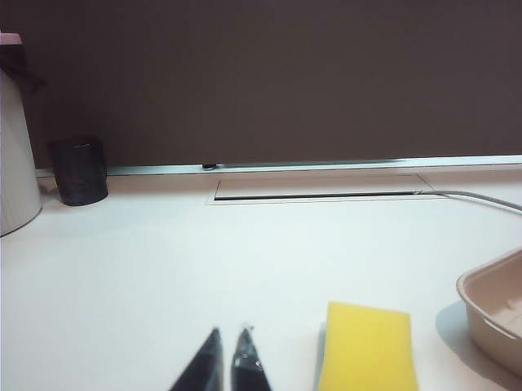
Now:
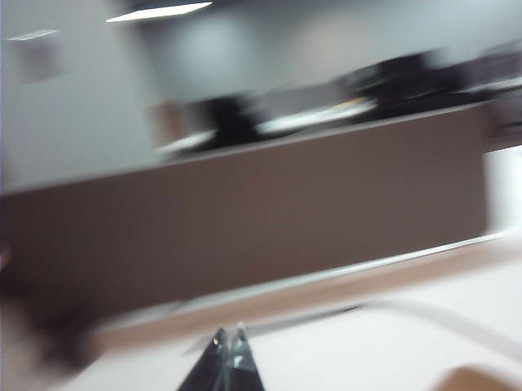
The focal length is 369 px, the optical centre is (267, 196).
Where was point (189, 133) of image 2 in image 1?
hidden
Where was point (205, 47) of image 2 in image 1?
out of view
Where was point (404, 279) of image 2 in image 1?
[488, 179]
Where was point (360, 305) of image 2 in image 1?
[429, 192]
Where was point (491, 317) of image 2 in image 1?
out of view
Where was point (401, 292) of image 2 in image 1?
[484, 189]
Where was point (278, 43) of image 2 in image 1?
out of view
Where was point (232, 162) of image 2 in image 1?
out of view
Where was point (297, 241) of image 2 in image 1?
[366, 111]
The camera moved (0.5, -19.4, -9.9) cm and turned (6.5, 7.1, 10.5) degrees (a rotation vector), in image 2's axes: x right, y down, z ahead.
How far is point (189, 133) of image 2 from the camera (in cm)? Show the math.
Match in image 1: hidden, so can't triangulate
Depth ≈ 241.7 cm
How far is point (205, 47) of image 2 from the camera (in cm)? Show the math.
Match in image 1: out of view, so can't triangulate
Depth ≈ 289.2 cm
